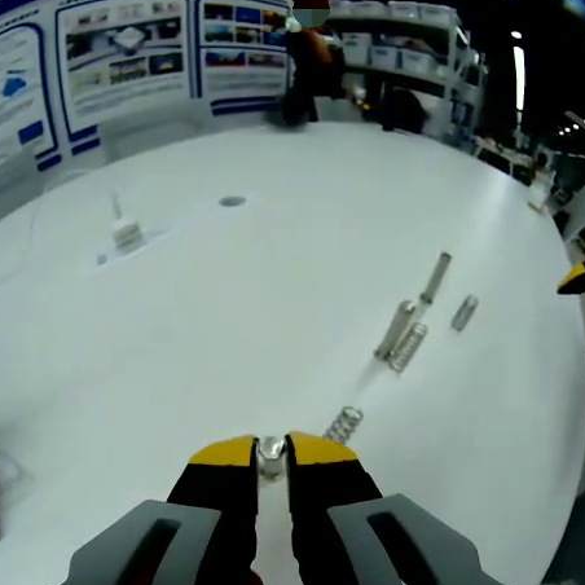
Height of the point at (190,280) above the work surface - 0.0 cm
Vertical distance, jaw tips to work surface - 5.4 cm
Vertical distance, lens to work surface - 17.8 cm
